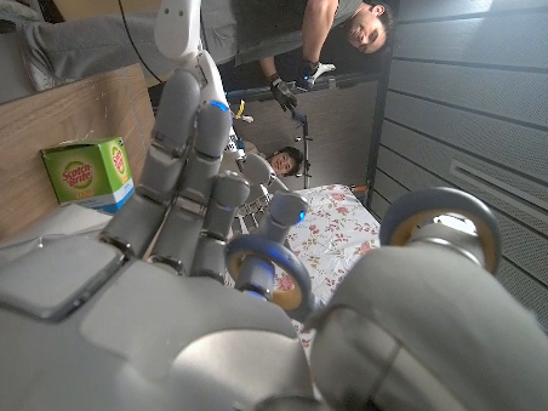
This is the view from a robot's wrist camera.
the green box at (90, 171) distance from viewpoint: 25.9 cm
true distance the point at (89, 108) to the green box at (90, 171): 16.5 cm
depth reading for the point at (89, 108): 36.4 cm
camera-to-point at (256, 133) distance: 213.4 cm
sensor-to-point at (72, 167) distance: 25.2 cm
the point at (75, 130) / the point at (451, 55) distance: 197.0 cm
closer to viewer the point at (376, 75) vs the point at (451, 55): the point at (451, 55)
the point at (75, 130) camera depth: 31.6 cm
